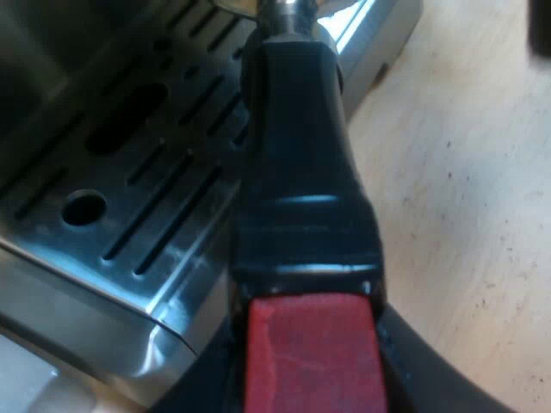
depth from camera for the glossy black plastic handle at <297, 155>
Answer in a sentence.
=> The camera sees the glossy black plastic handle at <297, 155> at a depth of 9.7 centimetres.
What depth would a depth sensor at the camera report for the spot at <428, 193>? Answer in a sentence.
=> Measured from the camera, the spot at <428, 193> is 30.7 centimetres away.
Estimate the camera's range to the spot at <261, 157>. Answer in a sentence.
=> Looking through the camera, the spot at <261, 157> is about 9.9 centimetres away.
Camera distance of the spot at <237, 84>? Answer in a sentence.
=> The spot at <237, 84> is at a depth of 28.1 centimetres.
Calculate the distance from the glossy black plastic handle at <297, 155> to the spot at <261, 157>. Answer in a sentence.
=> Going straight from the glossy black plastic handle at <297, 155> to the spot at <261, 157> covers 0.7 centimetres.
